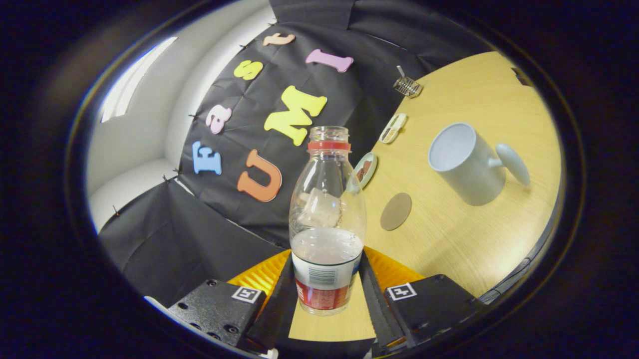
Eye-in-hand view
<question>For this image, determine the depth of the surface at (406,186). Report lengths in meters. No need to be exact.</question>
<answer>0.36 meters.</answer>
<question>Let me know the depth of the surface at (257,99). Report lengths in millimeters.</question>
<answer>830 millimeters.</answer>
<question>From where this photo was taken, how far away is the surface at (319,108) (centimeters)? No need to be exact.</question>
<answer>83 centimeters.</answer>
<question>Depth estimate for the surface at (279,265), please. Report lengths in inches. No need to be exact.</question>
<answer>4 inches.</answer>
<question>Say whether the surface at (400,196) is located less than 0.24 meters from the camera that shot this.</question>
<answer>No.</answer>
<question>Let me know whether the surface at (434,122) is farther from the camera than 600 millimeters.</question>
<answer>No.</answer>
